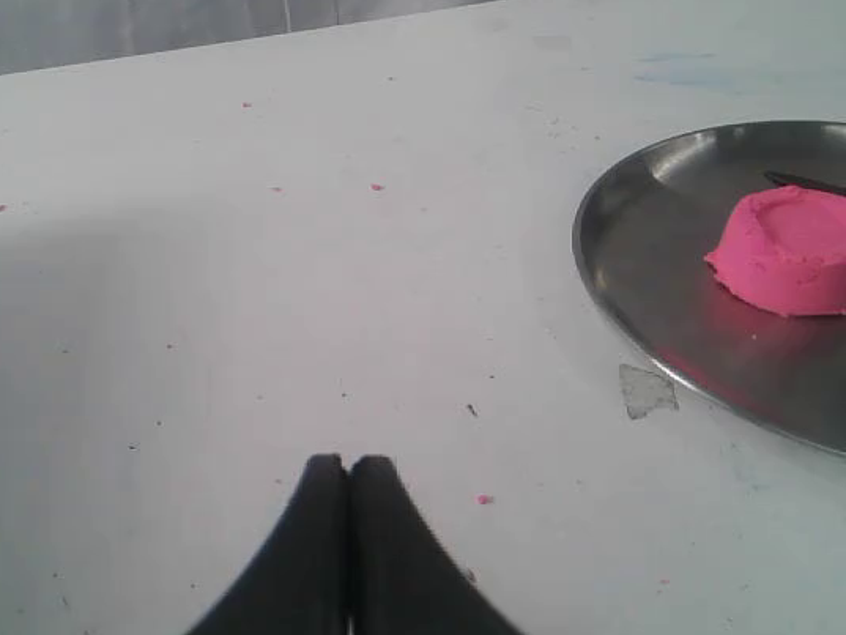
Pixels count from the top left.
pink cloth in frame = no
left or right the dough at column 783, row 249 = right
